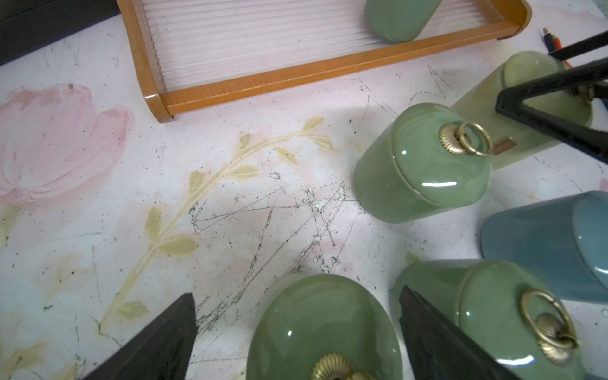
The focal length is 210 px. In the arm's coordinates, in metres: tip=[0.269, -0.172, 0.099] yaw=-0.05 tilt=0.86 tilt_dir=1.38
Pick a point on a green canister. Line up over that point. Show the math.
Green canister: at (324, 328)
Going straight down, the gripper lands at: (297, 303)
Offset right in the picture ≈ 0.011 m
Offset up in the picture ≈ -0.009 m
Picture right, in the arm's axes = (cos(yaw), sin(yaw)) = (cos(-0.05), sin(-0.05)) = (0.999, -0.050)
Picture up, in the arm's axes = (-sin(yaw), cos(yaw)) = (0.050, 0.999)
Move = offset right · picture right + offset up · picture up = 0.011 · (0.999, -0.050) + (-0.009) · (0.050, 0.999) = (0.011, -0.010) m
Goal = tip + move = (0.269, -0.172) + (0.011, -0.010) = (0.280, -0.182) m
Distance to move = √(0.011² + (-0.010)²) = 0.015 m
Already lined up (within 0.02 m)? 0.015 < 0.02, so yes
